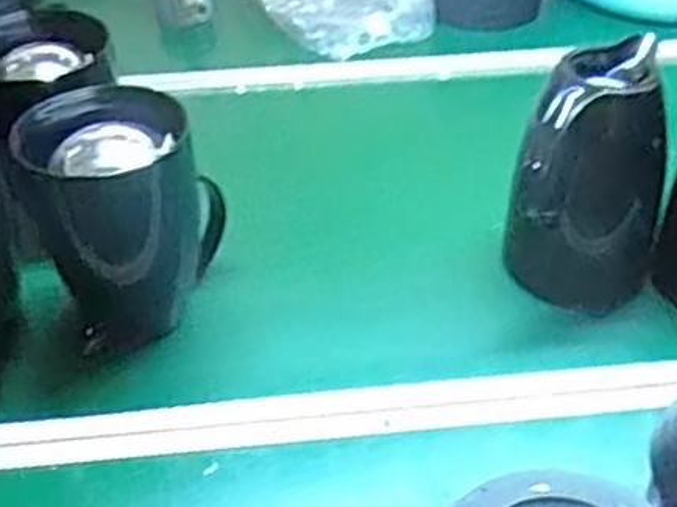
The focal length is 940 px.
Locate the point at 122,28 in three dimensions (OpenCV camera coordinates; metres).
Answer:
(-0.284, -0.295, 1.249)

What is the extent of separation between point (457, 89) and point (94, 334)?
53.9 centimetres

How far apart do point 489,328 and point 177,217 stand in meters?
0.298

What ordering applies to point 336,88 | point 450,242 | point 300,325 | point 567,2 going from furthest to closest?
point 567,2, point 336,88, point 450,242, point 300,325

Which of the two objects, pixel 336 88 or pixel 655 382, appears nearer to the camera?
pixel 655 382

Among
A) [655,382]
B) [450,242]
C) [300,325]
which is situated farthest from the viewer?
[450,242]

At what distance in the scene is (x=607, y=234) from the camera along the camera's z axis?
824 mm

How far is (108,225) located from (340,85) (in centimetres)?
47.2

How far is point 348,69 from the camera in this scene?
115.0cm

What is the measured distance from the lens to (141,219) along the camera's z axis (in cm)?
73.9

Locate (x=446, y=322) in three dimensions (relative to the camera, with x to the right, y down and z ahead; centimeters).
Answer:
(10.0, 6.4, 86.5)

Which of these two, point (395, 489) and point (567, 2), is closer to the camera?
point (395, 489)

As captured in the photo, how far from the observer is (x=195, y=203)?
755 millimetres

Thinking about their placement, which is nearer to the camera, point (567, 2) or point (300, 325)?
point (300, 325)

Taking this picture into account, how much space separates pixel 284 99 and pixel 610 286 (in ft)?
1.501

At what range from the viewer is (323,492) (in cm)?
66.3

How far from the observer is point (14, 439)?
0.709m

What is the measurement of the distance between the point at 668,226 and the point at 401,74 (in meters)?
0.445

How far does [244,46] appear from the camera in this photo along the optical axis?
128.9cm

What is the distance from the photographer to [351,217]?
968mm

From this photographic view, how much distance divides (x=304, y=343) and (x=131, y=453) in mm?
191

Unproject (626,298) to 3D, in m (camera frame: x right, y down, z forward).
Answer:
(0.264, 0.042, 0.856)

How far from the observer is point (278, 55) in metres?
1.253
